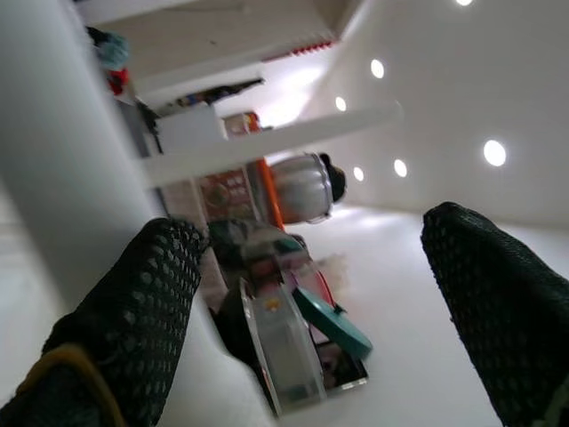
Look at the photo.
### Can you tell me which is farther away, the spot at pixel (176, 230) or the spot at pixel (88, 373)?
the spot at pixel (176, 230)

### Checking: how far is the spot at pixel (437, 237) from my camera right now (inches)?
about 3.4 in

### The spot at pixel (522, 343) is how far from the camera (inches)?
about 2.3 in

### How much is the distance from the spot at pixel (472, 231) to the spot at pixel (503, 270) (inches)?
about 0.5 in

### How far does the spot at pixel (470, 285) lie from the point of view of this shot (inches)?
about 2.9 in

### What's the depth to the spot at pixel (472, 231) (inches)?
about 3.0 in

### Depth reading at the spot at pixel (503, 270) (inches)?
about 2.6 in

